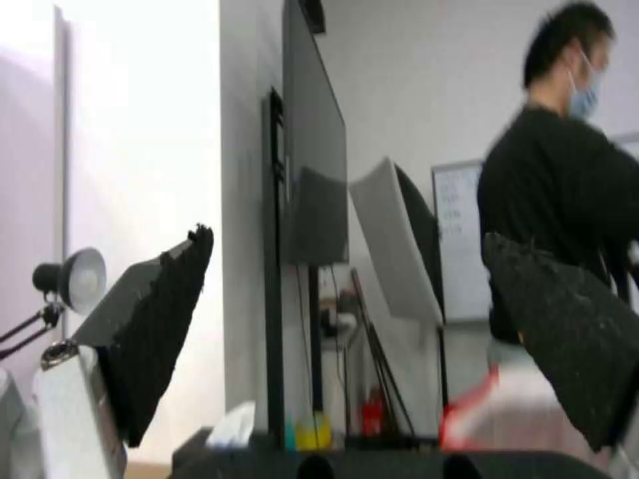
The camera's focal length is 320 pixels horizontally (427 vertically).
estimated depth of point x=246, y=76 - 101cm
estimated depth of point x=546, y=171 - 89cm
estimated depth of point x=502, y=112 - 269cm
estimated depth of point x=204, y=388 - 87cm
estimated depth of point x=205, y=191 - 88cm
estimated depth of point x=416, y=298 - 179cm
point x=546, y=171 / point x=205, y=191 distance - 95cm
